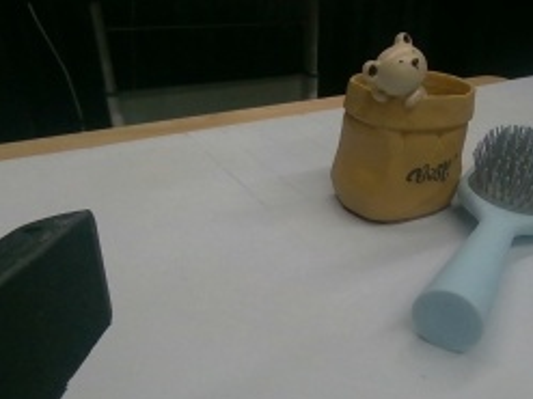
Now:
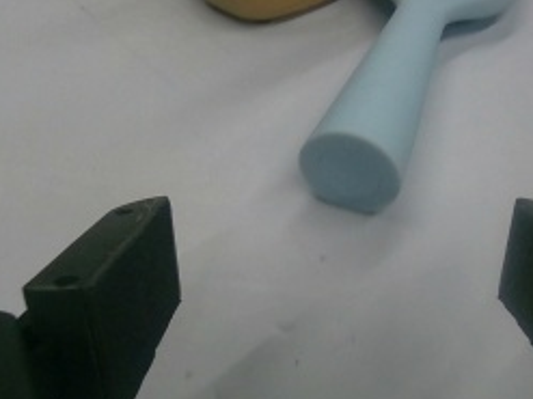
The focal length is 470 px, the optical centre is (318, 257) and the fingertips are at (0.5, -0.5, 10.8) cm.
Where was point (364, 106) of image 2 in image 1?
[460, 276]
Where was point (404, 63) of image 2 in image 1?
[486, 255]
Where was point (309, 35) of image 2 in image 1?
[414, 234]
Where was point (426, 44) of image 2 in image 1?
[502, 245]
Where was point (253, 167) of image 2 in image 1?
[373, 313]
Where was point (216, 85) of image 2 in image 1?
[348, 258]
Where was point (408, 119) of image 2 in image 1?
[490, 290]
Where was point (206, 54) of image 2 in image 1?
[341, 239]
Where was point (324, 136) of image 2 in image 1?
[432, 292]
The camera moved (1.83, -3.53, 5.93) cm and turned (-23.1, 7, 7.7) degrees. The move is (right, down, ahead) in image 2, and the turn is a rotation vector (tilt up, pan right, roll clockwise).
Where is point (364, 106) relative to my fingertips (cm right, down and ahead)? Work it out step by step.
Same point in image 1: (460, 276)
Lens distortion: small
Corrected for the turn = (460, 276) rotated by (23.1, -7, -7.7) degrees = (395, 64)
Shift in y = 64 - 106 = -42 px
Pixels from centre = 64 - 257 = -193 px
Depth = (focal length · move down - pixels from centre · move ahead) / shift = (470 · (-3.53) - (-193) · 5.93) / (-42) = (-1659.1 - (-1144.49)) / (-42) = -514.61 / (-42) = 12.3 cm
Right of the camera = (x - centre x) · depth / focal length = (364 - 318) · 12.3 / 470 = 1.2 cm
Down from the camera = (y - centre y) · depth / focal length = (106 - 257) · 12.3 / 470 = -4.0 cm
Offset = (right, down, depth) - fingertips = (1.2, -4.0, 12.3) - (0.5, -0.5, 10.8) = (0.7, -3.5, 1.5) cm
Between the fingers? no
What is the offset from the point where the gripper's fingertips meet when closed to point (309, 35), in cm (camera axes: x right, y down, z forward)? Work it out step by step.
Same point in image 1: (414, 234)
Lens distortion: small
Corrected for the turn = (414, 234) rotated by (23.1, -7, -7.7) degrees = (344, 21)
Shift in x = 344 - 309 = 35 px
Pixels from centre = 344 - 318 = 26 px
Depth = (focal length · move right - pixels from centre · move ahead) / shift = (470 · 1.83 - 26 · 5.93) / 35 = (860.1 - 154.18) / 35 = 705.92 / 35 = 20.2 cm
Right of the camera = (x - centre x) · depth / focal length = (309 - 318) · 20.2 / 470 = -0.4 cm
Down from the camera = (y - centre y) · depth / focal length = (35 - 257) · 20.2 / 470 = -9.5 cm
Offset = (right, down, depth) - fingertips = (-0.4, -9.5, 20.2) - (0.5, -0.5, 10.8) = (-0.9, -9.0, 9.4) cm
Between the fingers? no
